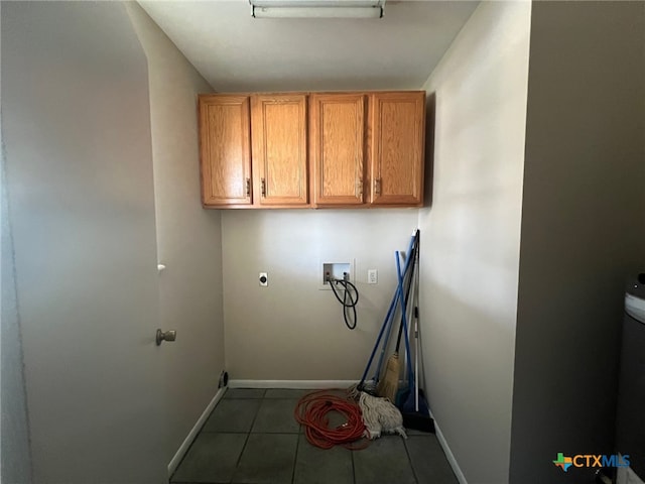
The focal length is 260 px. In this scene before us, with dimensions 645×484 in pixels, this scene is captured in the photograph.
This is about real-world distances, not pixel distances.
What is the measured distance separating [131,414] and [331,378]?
5.68ft

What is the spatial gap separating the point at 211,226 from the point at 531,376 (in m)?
2.11

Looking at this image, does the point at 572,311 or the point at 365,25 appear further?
the point at 365,25

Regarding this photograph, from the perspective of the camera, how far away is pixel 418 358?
2.12 metres

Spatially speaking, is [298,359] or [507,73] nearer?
[507,73]

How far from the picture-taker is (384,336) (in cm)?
228

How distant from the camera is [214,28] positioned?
55.1 inches

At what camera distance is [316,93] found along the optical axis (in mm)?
1879

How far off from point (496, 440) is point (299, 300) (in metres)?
1.54

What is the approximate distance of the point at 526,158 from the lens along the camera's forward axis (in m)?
0.97

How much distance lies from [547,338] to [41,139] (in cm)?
165

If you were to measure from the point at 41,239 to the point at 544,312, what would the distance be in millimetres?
1544

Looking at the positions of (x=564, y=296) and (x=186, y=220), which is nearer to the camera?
(x=564, y=296)

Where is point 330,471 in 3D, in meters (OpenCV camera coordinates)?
(0.04, 1.34, 1.54)

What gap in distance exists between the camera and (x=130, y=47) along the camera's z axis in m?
0.88

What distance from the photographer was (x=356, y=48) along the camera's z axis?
155 cm

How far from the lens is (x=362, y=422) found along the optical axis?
183 centimetres

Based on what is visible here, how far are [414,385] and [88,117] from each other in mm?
2428

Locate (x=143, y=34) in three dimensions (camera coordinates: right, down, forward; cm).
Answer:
(-87, -101, 129)

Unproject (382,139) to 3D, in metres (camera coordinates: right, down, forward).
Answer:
(0.43, -0.73, 1.87)

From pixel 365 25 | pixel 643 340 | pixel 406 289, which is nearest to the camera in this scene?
pixel 643 340

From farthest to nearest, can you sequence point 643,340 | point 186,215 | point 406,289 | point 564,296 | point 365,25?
point 406,289, point 186,215, point 365,25, point 564,296, point 643,340

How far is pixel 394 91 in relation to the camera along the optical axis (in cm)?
189
